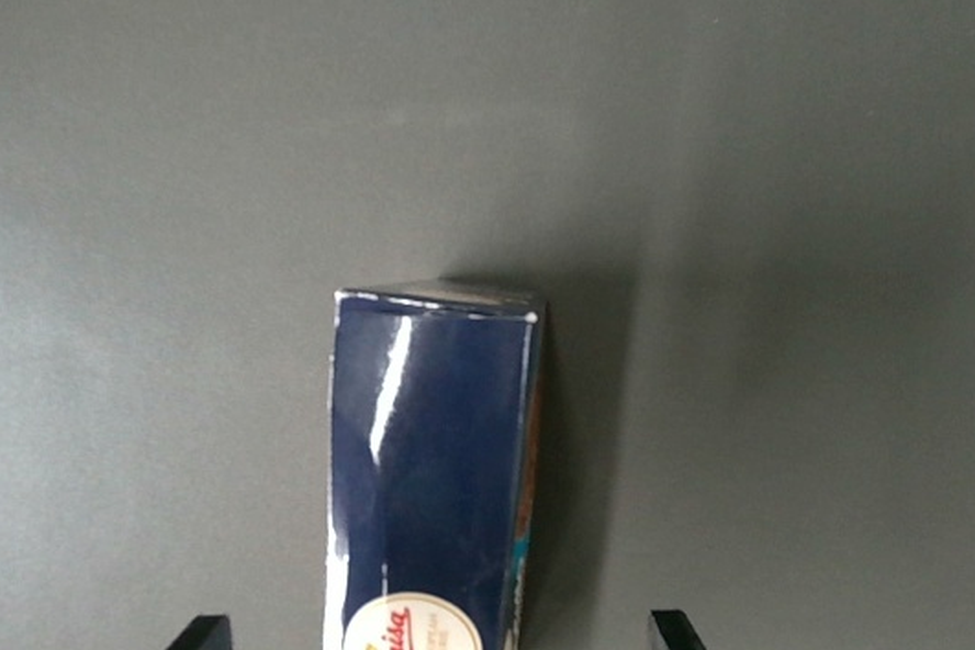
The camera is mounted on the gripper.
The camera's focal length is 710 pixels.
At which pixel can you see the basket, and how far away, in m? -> not in view
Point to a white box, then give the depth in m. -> can't see any white box
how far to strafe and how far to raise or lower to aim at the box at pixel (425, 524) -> left 0.000 m, then up 0.027 m
